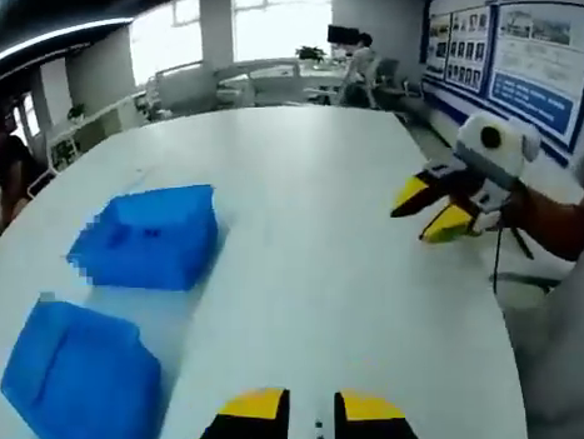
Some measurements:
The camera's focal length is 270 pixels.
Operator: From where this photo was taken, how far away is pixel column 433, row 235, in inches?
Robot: Around 7.6 in.
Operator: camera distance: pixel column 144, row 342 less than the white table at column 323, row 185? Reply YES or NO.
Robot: YES
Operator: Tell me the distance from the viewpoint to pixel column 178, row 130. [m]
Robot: Roughly 0.723 m.
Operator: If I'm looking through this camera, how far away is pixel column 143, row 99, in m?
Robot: About 3.366 m.
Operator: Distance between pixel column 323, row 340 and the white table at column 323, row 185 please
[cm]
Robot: approx 24.0 cm
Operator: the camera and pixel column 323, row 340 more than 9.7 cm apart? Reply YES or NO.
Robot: YES
